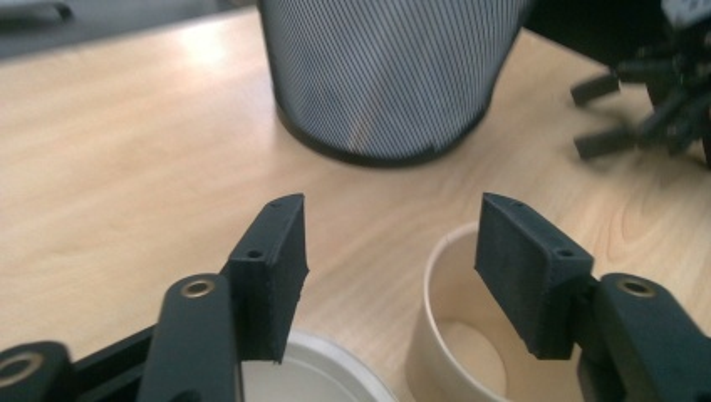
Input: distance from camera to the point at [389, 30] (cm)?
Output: 21.1 cm
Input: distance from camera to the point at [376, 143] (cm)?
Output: 27.3 cm
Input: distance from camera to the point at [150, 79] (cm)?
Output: 33.6 cm
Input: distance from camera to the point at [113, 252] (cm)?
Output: 21.8 cm
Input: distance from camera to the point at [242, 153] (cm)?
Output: 28.6 cm
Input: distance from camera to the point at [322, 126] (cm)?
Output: 27.7 cm
